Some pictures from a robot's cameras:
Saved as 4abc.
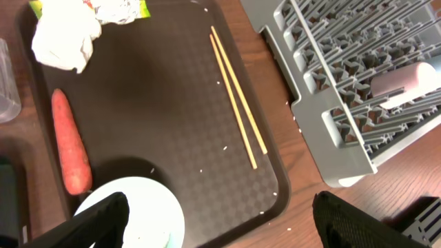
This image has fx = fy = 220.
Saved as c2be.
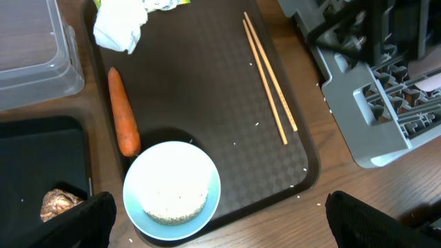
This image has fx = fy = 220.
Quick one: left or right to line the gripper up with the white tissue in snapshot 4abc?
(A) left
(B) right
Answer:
(A) left
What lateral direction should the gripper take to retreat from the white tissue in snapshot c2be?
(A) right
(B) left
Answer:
(A) right
